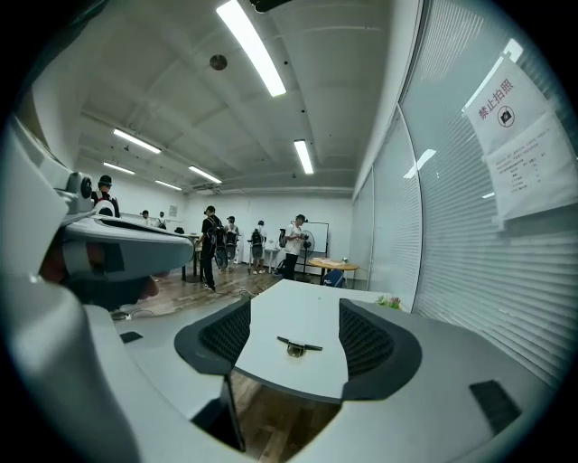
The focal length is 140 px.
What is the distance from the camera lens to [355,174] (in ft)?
11.355

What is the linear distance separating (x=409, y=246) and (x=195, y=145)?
209.83 inches

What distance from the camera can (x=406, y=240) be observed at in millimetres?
870

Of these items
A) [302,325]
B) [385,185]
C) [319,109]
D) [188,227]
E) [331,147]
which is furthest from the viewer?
[188,227]

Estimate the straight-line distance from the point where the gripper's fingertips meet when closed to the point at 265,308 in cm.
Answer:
71.2

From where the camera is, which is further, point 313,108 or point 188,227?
point 188,227

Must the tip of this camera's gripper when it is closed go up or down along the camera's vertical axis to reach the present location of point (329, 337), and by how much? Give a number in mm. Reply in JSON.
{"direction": "down", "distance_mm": 389}

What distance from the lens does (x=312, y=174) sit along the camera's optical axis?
14.152 feet

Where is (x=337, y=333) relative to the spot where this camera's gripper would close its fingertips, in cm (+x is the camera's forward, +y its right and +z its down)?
(40.7, 21.4, 39.5)

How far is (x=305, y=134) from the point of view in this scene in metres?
2.952

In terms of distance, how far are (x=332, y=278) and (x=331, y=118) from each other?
3.024 metres

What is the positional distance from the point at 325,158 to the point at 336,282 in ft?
11.843

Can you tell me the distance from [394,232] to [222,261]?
2.848 meters

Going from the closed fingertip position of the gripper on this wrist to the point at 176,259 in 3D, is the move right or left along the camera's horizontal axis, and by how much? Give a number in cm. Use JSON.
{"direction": "left", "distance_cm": 9.5}

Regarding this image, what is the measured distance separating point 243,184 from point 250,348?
5.668m

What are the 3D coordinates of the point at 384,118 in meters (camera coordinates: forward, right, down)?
(1.151, 1.110, -1.359)

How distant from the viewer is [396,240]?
1064mm

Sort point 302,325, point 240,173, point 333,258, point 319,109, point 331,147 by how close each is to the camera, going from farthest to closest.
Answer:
point 240,173 → point 333,258 → point 331,147 → point 319,109 → point 302,325

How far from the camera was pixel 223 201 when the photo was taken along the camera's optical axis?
223.53 inches

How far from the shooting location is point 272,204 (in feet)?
16.070

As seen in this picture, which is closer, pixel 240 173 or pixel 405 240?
pixel 405 240

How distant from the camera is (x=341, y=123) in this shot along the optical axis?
2.345m

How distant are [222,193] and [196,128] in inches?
120.25

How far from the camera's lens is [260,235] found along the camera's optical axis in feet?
12.456

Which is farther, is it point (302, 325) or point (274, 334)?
point (302, 325)

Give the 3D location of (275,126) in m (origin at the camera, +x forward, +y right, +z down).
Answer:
(2.765, -0.382, -2.551)

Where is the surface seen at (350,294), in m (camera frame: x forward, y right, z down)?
(1.004, 0.486, 0.498)
